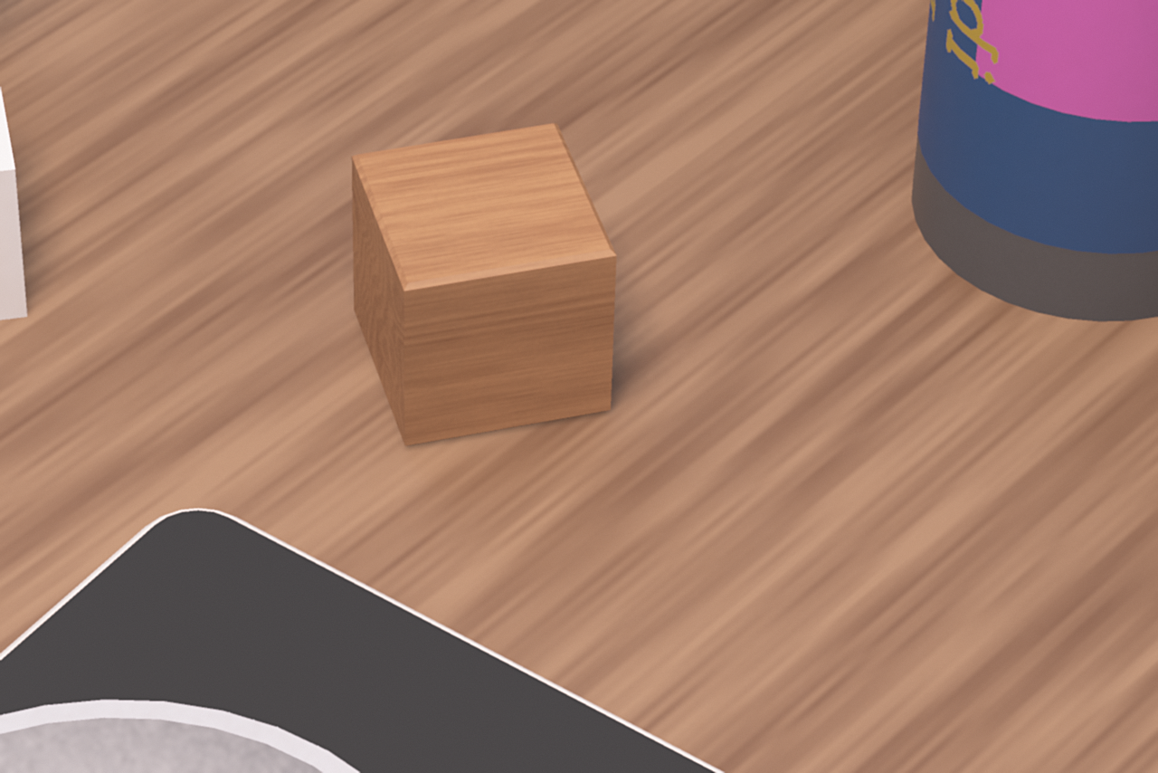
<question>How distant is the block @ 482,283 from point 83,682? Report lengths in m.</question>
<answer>0.090</answer>
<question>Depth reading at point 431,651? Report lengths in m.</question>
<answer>0.638</answer>
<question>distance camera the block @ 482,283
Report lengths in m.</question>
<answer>0.664</answer>
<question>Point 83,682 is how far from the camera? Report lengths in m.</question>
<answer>0.632</answer>
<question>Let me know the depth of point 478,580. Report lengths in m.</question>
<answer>0.661</answer>
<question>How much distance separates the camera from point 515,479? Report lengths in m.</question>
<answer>0.679</answer>
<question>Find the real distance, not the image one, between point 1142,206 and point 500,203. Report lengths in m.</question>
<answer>0.107</answer>
